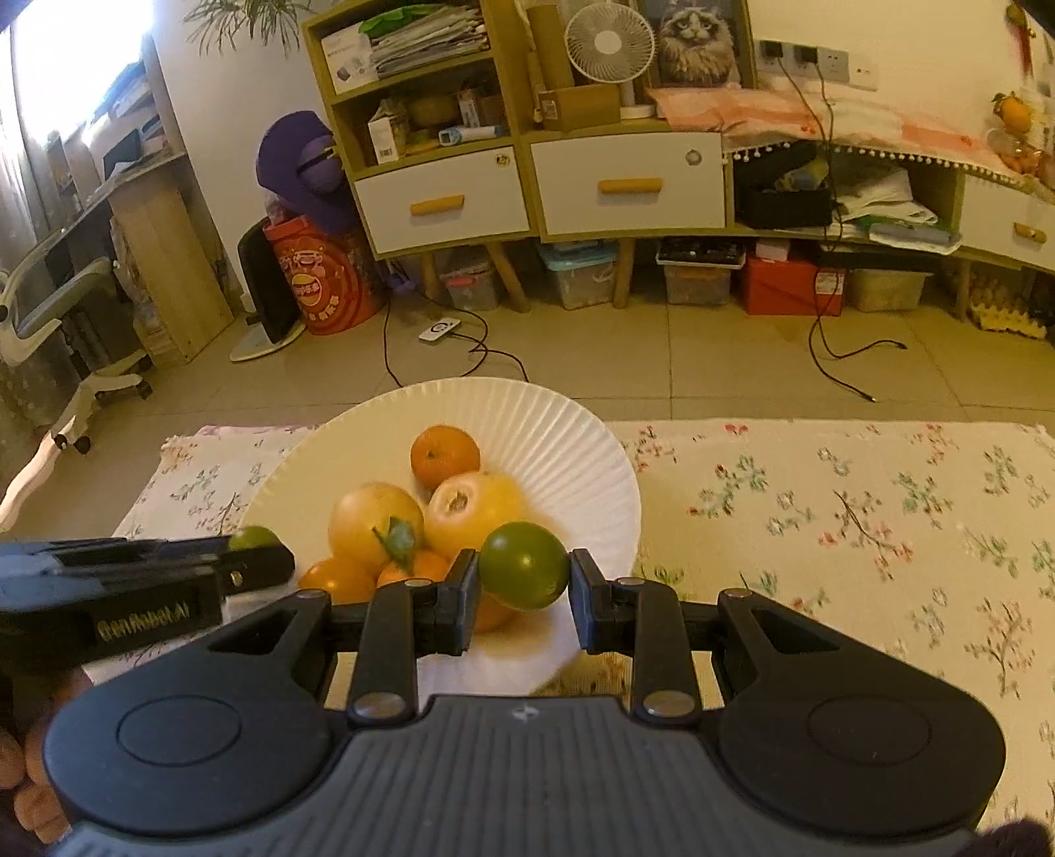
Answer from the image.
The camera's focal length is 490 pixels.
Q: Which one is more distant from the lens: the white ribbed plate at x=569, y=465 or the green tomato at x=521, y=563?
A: That's the white ribbed plate.
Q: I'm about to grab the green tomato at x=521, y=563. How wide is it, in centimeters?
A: 2.6 centimeters wide.
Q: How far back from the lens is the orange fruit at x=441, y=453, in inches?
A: Roughly 9.9 inches from the viewpoint.
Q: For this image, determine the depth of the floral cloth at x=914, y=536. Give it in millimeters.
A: Depth: 193 millimeters.
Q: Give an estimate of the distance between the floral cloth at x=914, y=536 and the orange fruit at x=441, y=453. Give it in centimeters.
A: Just about 25.7 centimeters.
